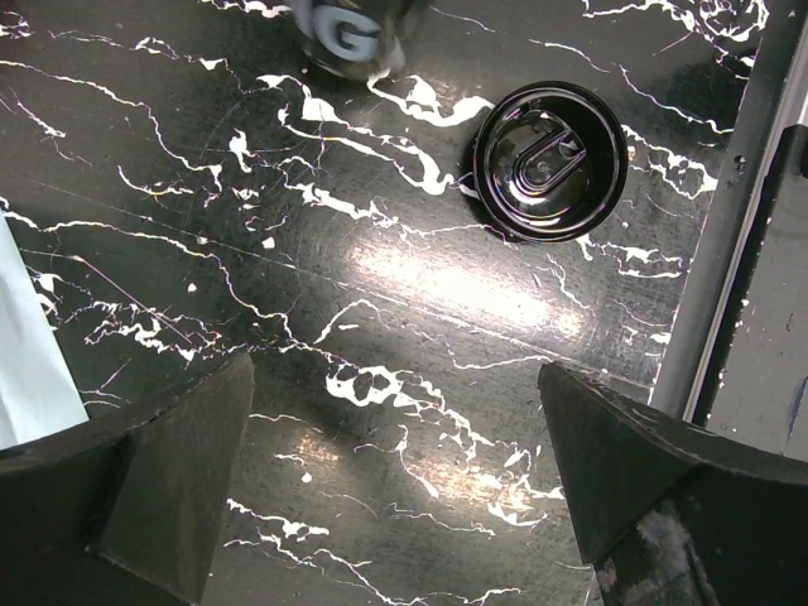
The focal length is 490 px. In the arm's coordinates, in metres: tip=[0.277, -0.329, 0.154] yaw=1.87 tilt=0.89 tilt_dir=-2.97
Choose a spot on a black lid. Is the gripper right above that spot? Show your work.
Black lid: at (551, 152)
Where the gripper would land: (366, 343)
Gap right in the image ≈ 0.107 m
Gap up in the image ≈ 0.114 m
Image right, in the arm's axes = (cos(yaw), sin(yaw)) = (cos(1.87), sin(1.87)) = (-0.295, 0.956)
Image up, in the arm's axes = (-sin(yaw), cos(yaw)) = (-0.956, -0.295)
Move = gap right · image right + gap up · image up = 0.107 · (-0.295, 0.956) + 0.114 · (-0.956, -0.295) = (-0.141, 0.069) m
Target = tip + move = (0.277, -0.329) + (-0.141, 0.069) = (0.136, -0.260) m
Length of the move = √((-0.141)² + 0.069²) = 0.157 m
Lined up (within 0.02 m)? 0.157 ≥ 0.02, so no
